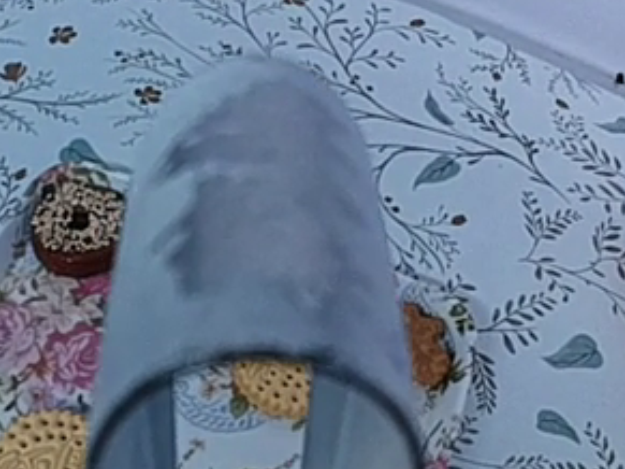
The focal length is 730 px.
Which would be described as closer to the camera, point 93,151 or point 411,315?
point 411,315

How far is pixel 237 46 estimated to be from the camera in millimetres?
414

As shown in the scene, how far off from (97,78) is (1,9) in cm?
9.4

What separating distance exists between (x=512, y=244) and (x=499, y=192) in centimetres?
3.2

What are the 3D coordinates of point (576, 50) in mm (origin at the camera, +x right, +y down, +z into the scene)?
(184, -125, 474)

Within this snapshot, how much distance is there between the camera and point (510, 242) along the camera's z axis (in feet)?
1.18

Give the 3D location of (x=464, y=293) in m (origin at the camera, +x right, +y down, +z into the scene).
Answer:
(0.071, 0.027, 0.338)

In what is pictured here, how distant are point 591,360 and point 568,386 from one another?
0.067 feet

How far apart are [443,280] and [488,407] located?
0.07 metres

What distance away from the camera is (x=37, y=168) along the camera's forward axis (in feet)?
1.12

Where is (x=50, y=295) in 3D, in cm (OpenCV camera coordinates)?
(-11.3, 2.7, 30.2)

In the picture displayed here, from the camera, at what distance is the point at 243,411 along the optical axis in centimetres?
28.6

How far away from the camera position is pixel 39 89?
1.227ft

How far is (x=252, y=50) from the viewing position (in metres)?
0.41

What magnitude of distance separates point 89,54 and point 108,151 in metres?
0.07

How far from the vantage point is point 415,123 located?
0.40 meters

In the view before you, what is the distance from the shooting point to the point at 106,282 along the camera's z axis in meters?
0.31

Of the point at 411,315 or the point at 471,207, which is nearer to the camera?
the point at 411,315

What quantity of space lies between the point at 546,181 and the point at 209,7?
224mm

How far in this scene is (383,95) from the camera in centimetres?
40.6
